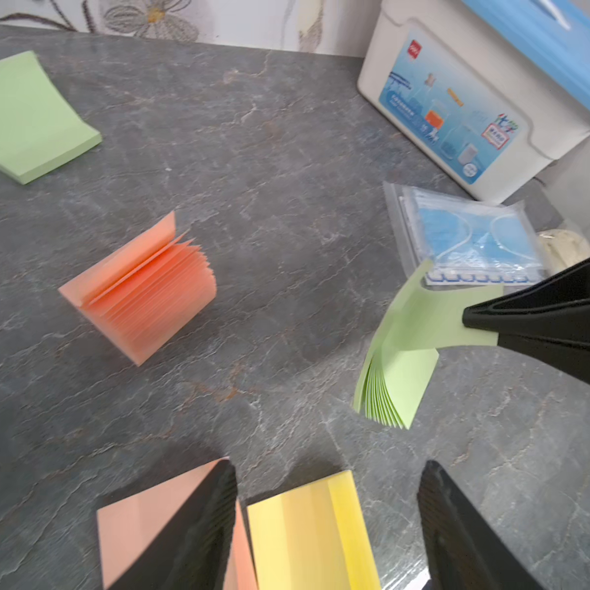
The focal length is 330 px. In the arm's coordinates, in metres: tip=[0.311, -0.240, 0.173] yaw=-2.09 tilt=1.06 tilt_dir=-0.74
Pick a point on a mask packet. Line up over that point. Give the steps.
Mask packet: at (471, 240)
Where the gripper would land: (237, 495)
Gap right in the image ≈ 0.250 m
Gap up in the image ≈ 0.259 m
Image right, in the arm's axes = (cos(yaw), sin(yaw)) = (cos(-2.09), sin(-2.09)) = (-0.496, -0.868)
Image up, in the arm's axes = (-sin(yaw), cos(yaw)) = (0.868, -0.496)
Move = gap right × image right + gap up × image up = 0.250 × (-0.496, -0.868) + 0.259 × (0.868, -0.496) = (0.101, -0.345) m
Target = tip + move = (0.311, -0.240) + (0.101, -0.345) = (0.412, -0.585) m
Distance to move = √(0.101² + (-0.345)²) = 0.359 m
Lined up already (within 0.02 m)? 0.359 ≥ 0.02, so no
